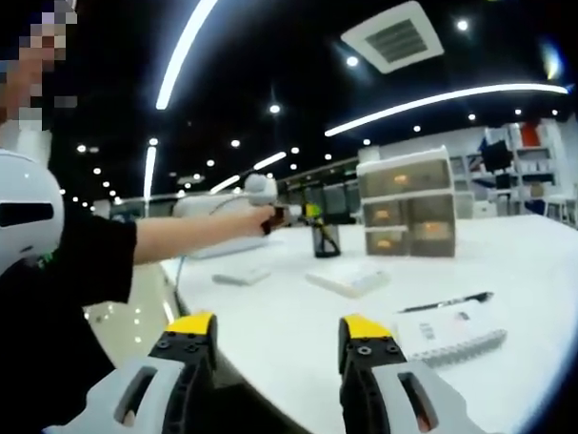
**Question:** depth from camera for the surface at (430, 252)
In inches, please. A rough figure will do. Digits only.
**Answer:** 13

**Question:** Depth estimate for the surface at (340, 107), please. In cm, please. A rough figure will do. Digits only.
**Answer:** 340

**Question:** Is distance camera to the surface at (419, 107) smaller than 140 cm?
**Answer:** no

